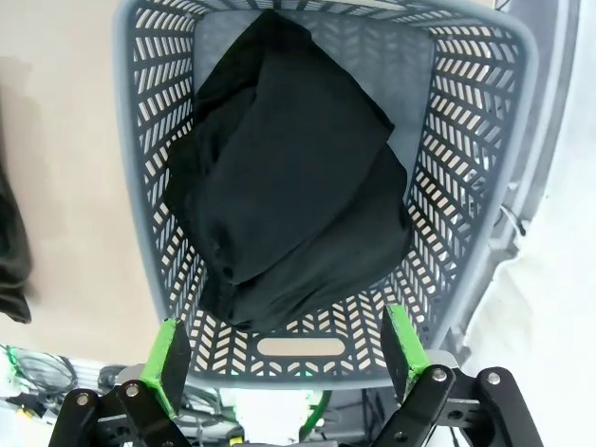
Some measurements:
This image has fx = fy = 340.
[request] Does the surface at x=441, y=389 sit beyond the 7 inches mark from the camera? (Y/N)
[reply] N
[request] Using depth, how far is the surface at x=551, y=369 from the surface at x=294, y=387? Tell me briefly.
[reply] I get 54.9 inches.
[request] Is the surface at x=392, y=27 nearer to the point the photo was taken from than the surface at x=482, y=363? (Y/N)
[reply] Y
